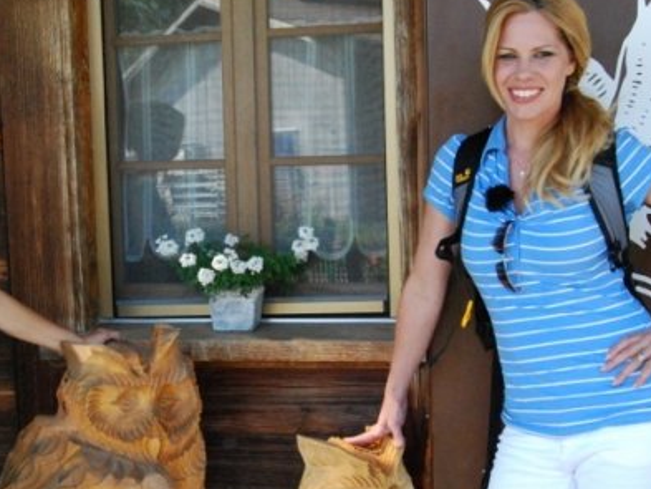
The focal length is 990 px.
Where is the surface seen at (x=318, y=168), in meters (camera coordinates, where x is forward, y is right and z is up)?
(3.01, -0.02, 0.23)

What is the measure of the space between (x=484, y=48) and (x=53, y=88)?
1323mm

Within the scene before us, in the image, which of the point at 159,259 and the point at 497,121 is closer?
the point at 497,121

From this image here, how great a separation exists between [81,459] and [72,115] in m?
1.07

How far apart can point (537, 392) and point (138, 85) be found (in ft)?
5.32

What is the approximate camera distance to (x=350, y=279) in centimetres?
300

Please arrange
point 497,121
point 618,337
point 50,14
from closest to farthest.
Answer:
point 618,337
point 497,121
point 50,14

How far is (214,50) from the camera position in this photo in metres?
3.02

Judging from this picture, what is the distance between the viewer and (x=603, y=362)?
196 cm

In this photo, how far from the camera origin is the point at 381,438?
2.28 meters

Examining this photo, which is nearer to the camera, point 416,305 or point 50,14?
point 416,305

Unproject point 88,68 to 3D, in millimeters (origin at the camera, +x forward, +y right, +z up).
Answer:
(2914, -703, 522)

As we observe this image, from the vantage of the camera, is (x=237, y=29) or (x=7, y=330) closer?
(x=7, y=330)

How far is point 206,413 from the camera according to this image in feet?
9.20

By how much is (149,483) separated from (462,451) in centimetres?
85

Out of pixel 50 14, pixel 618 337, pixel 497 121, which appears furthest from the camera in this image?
pixel 50 14

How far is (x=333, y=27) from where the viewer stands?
9.71 feet

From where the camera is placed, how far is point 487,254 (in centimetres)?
203

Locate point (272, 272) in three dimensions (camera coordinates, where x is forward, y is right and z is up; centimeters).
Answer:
(285, -15, -8)

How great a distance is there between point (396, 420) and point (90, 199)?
1183mm

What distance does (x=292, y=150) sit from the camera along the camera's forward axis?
3.02 meters

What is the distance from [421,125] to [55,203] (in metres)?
1.06

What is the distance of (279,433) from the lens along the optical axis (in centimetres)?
281
